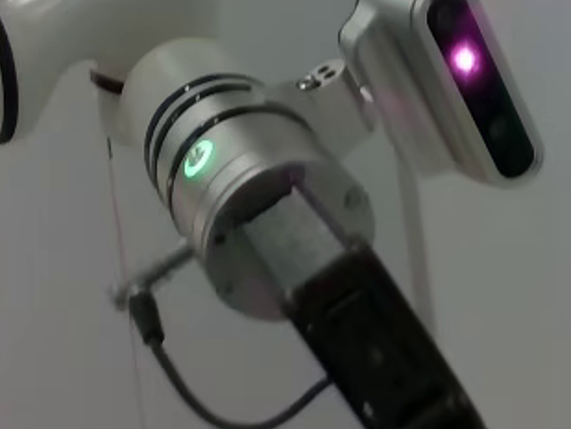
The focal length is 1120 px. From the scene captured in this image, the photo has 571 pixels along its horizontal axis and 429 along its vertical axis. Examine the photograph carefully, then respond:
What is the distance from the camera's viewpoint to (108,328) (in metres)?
1.480

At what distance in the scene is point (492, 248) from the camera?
4.092 ft

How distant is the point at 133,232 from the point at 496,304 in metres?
0.497

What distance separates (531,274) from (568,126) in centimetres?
21.5

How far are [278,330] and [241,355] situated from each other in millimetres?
58

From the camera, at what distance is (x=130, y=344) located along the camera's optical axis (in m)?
1.482

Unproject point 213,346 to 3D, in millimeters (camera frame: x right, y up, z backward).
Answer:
(-94, -173, -1490)

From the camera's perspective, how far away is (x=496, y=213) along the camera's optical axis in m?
1.215

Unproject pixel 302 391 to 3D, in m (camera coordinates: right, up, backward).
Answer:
(0.023, -0.234, -1.496)

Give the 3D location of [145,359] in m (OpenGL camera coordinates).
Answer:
(-0.181, -0.187, -1.482)

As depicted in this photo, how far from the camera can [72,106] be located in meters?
1.479

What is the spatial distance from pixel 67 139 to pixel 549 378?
70.7 cm

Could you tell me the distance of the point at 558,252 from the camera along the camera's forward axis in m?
1.021

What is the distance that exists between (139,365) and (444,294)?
406 millimetres

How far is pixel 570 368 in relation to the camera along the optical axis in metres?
1.040

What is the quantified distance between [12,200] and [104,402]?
0.933ft

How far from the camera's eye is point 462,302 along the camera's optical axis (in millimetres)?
1380

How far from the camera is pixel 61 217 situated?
4.847 ft
